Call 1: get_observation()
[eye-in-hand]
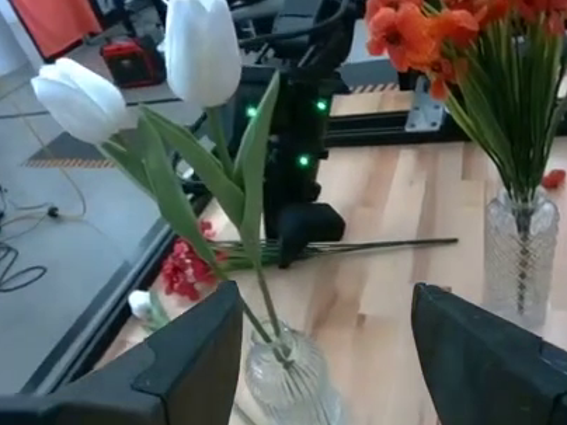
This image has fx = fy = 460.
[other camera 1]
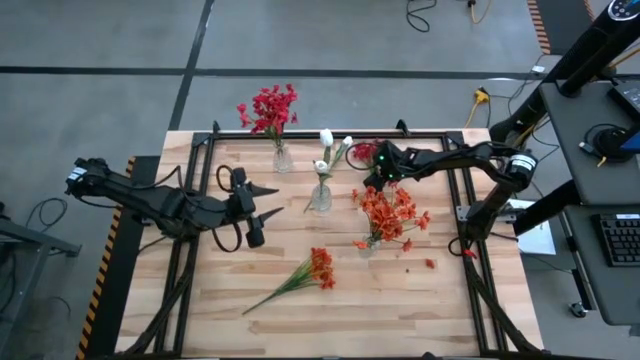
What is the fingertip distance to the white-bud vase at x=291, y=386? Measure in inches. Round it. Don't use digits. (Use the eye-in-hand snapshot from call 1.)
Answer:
Nine inches
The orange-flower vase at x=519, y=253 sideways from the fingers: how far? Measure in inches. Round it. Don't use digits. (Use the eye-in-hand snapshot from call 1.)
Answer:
Seven inches right
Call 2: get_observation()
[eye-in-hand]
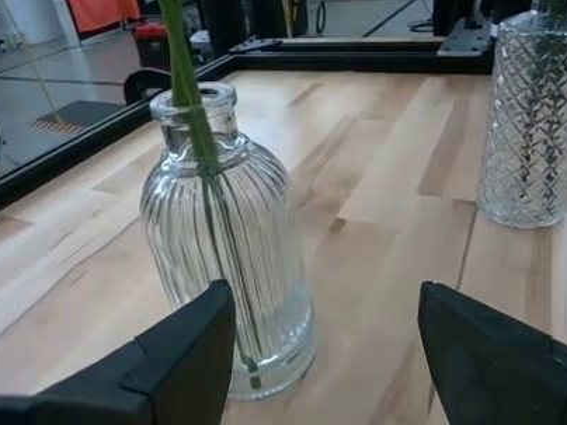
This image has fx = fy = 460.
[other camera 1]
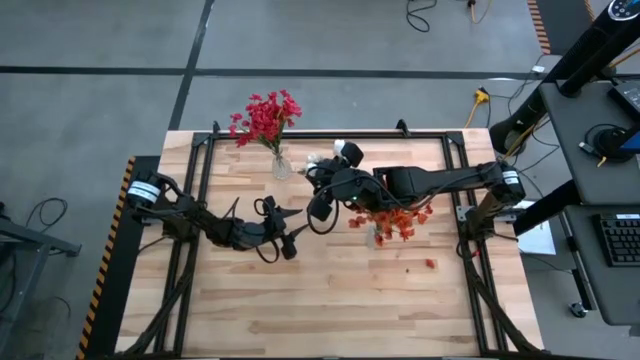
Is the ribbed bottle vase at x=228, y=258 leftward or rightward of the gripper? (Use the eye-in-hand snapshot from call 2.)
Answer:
Left
